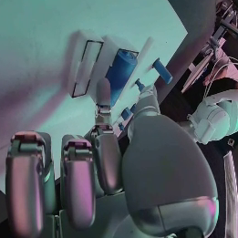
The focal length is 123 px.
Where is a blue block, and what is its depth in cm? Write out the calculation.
Pixel: (122, 73)
Endpoints: (107, 70), (128, 81)
Apparent size = √((128 − 107)² + (81 − 70)²) = 24 px
Actual size ≈ 2.4 cm
Distance = focal length × actual size ÷ apparent size = 123 × 2.4 ÷ 24 = 12.3 cm
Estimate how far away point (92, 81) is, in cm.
12.8
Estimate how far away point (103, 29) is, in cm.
10.3
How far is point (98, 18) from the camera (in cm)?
9.1
